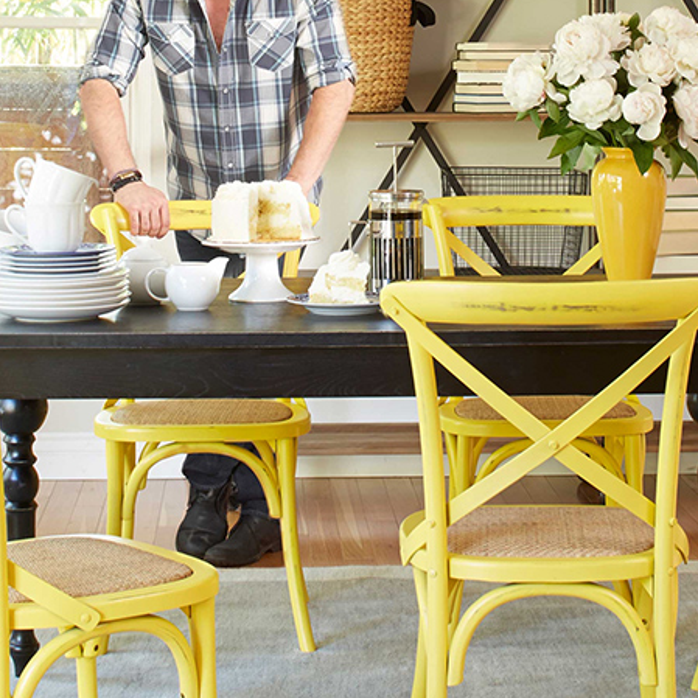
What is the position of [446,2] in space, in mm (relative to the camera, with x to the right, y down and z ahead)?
(297, -1051, 4391)

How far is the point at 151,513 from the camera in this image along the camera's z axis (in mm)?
4062

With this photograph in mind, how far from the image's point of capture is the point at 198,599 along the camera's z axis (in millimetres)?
1960

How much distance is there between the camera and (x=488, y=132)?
443 cm

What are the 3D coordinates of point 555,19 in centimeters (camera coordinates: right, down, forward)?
(63, -100, 442)

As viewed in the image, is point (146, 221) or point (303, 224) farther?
point (146, 221)

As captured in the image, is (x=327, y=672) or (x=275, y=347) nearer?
(x=275, y=347)

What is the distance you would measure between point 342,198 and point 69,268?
2.25 meters

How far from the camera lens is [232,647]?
2.96m

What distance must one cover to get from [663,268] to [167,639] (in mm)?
2615

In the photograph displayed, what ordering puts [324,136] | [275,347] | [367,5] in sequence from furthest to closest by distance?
[367,5]
[324,136]
[275,347]

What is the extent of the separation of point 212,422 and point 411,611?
0.67 meters

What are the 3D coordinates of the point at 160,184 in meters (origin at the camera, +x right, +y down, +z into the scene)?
(-0.58, -0.51, 4.43)

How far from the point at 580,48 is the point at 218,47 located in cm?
143

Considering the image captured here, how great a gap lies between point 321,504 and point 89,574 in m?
2.23

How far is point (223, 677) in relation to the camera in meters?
2.81

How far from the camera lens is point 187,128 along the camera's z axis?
3676 millimetres

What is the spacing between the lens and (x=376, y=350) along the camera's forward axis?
7.17 ft

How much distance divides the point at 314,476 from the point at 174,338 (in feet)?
7.85

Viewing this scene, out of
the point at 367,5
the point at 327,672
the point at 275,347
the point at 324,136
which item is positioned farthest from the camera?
the point at 367,5

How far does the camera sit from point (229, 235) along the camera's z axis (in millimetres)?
2421

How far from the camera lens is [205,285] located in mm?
2377

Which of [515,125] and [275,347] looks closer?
[275,347]
